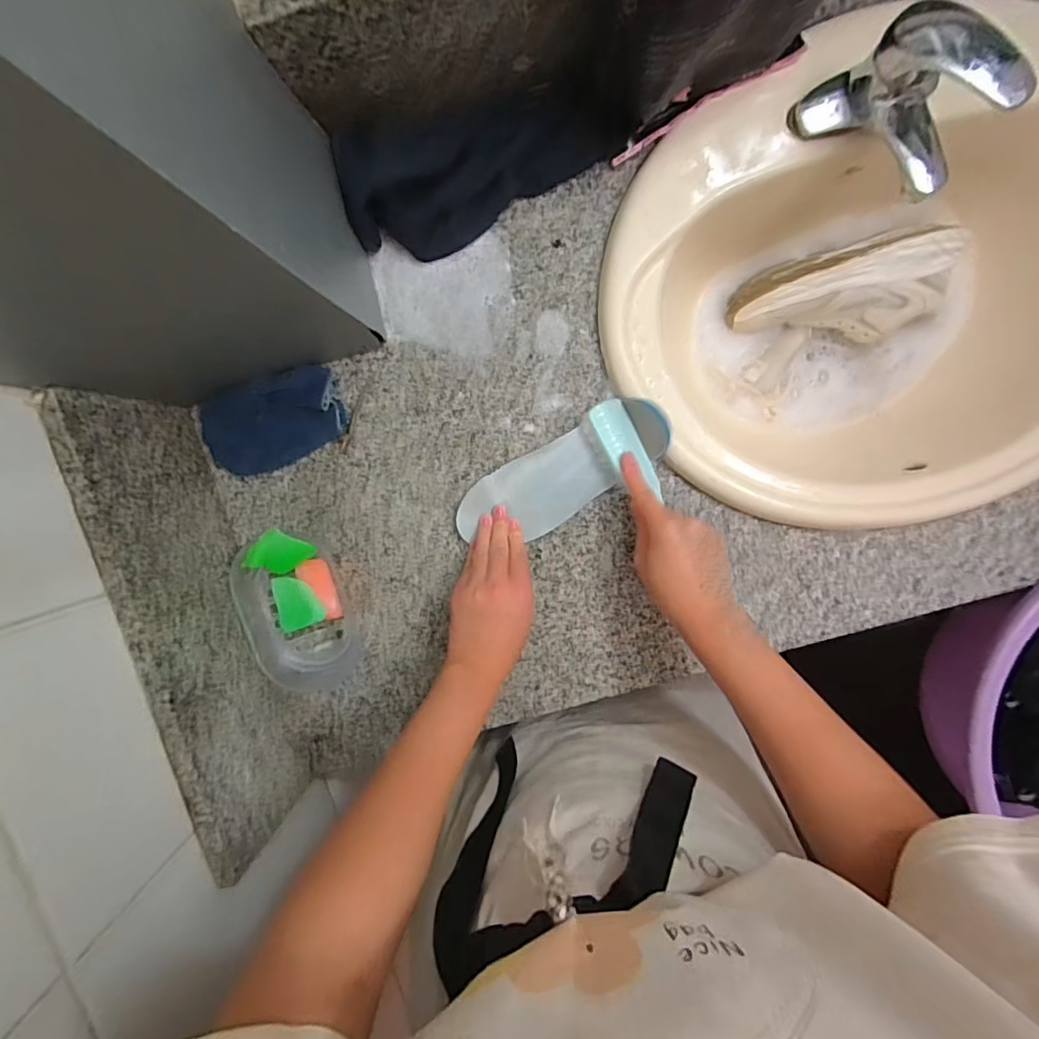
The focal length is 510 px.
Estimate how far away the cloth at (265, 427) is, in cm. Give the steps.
Edge pixels: (206, 446), (340, 400)
Actual size ≈ 14.3 cm
Apparent size = sqrt((340 - 206)^2 + (446 - 400)^2) = 142 px
Depth = focal length * actual size / apparent size = 510 * 14.3 / 142 = 51.4 cm
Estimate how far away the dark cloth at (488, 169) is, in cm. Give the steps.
Edge pixels: (340, 194), (623, 134)
Actual size ≈ 26.4 cm
Apparent size = sqrt((623 - 340)^2 + (194 - 134)^2) = 289 px
Depth = focal length * actual size / apparent size = 510 * 26.4 / 289 = 46.6 cm
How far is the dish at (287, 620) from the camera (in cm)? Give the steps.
Edge pixels: (262, 533), (325, 690)
Actual size ≈ 17.0 cm
Apparent size = sqrt((325 - 262)^2 + (690 - 533)^2) = 169 px
Depth = focal length * actual size / apparent size = 510 * 17.0 / 169 = 51.3 cm
